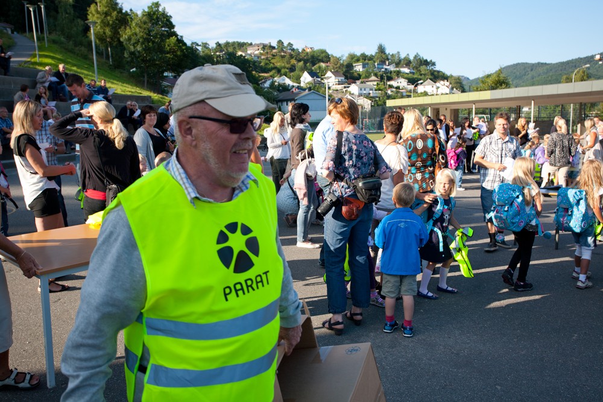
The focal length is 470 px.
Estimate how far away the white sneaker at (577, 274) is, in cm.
563.7
